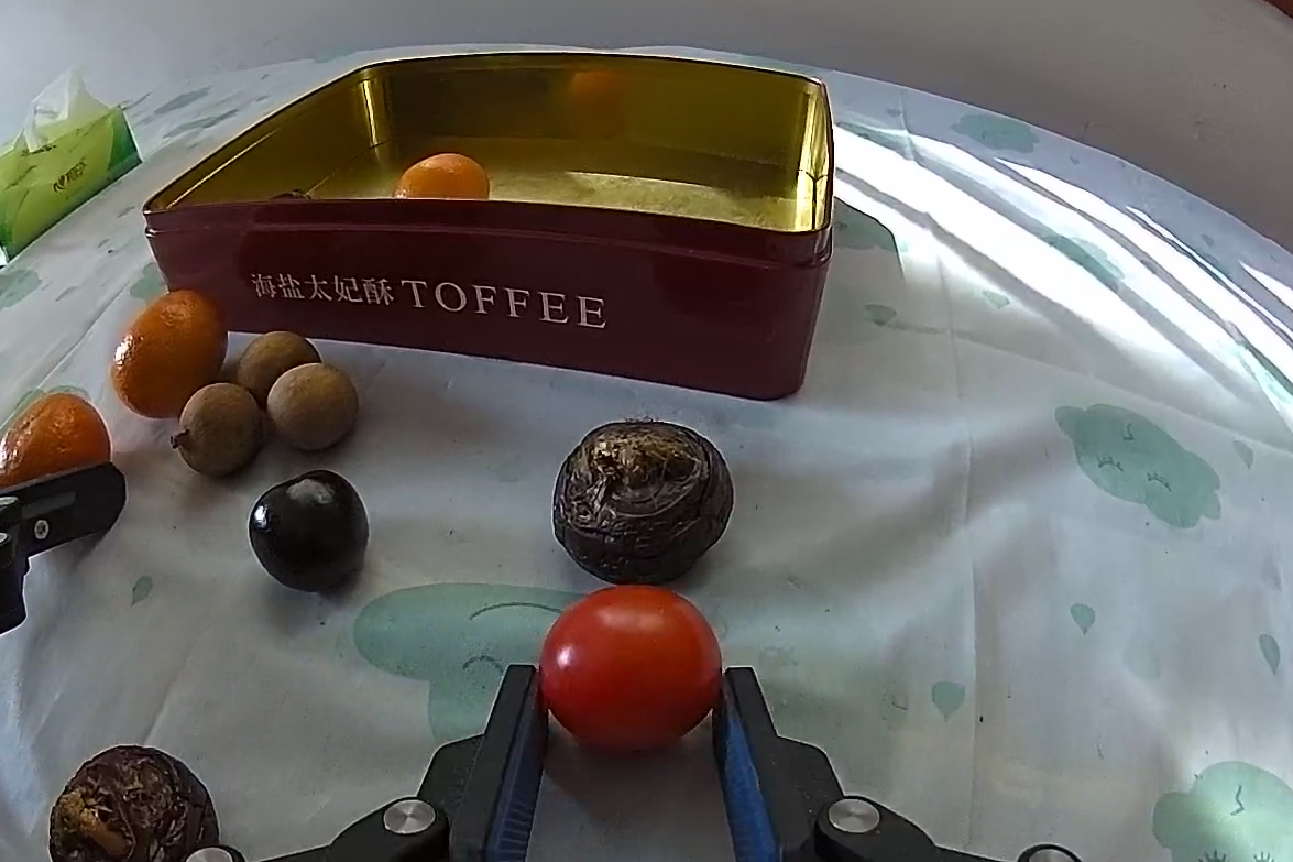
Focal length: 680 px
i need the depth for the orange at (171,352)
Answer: ~16.1 centimeters.
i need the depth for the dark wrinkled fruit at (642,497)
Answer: ~13.4 centimeters.
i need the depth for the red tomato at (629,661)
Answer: ~10.6 centimeters.
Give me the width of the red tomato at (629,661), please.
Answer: ~3.0 centimeters.
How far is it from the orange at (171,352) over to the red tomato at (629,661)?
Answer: ~16.1 centimeters.
